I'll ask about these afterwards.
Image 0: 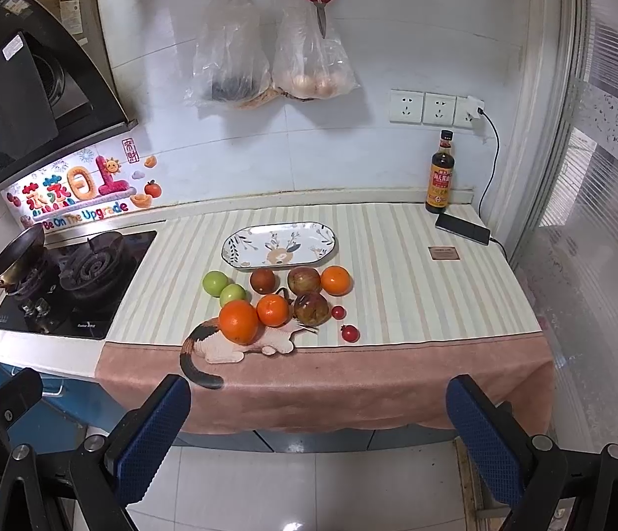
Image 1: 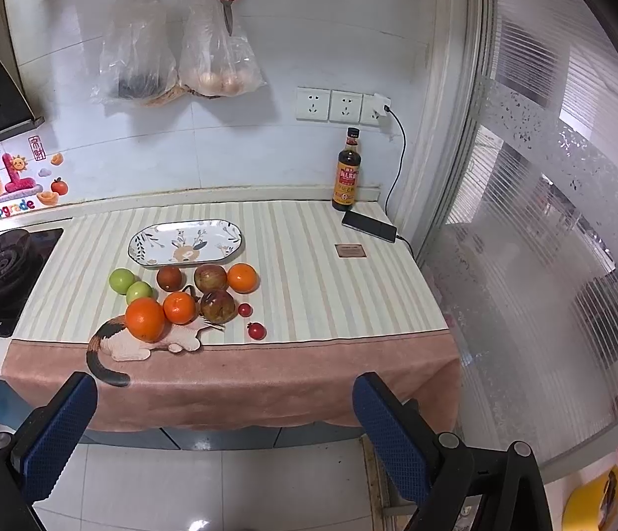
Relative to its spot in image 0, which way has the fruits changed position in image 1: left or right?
Left

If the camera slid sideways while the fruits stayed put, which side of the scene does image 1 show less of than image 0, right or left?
Left

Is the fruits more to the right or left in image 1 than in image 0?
Left

